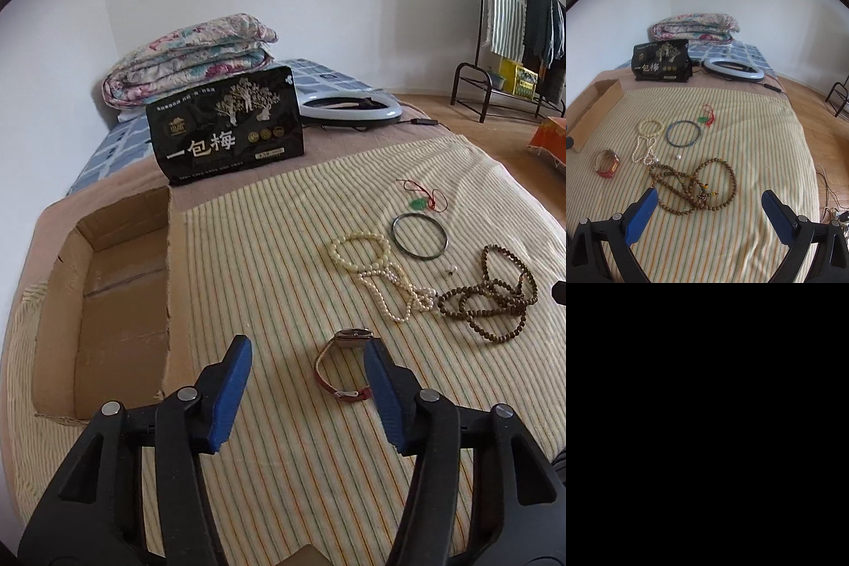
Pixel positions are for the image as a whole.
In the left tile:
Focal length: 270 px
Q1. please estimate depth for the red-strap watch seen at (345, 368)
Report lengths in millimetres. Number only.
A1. 209

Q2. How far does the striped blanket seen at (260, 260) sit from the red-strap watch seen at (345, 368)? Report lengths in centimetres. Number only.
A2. 14.0

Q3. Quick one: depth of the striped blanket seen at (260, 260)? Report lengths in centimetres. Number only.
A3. 28.2

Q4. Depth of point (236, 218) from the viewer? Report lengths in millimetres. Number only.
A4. 327

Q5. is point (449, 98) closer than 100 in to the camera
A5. Yes

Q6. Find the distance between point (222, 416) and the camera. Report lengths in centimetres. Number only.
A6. 7.5

